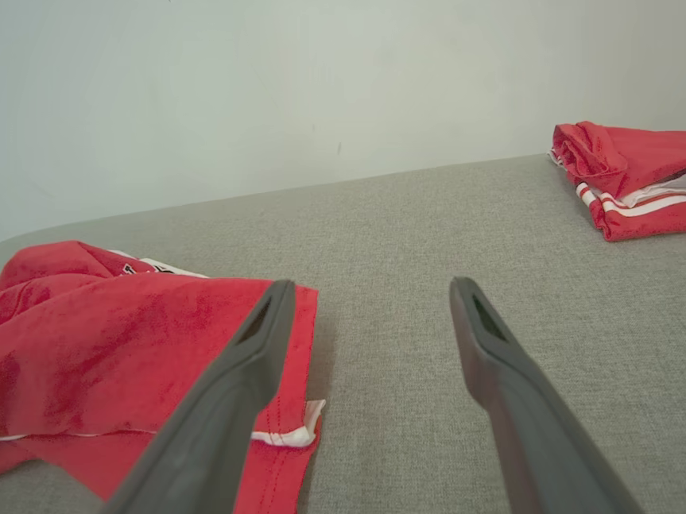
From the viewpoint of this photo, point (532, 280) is 23.5 centimetres away.
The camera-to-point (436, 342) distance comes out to 21.5 centimetres.
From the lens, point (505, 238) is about 27.8 centimetres away.
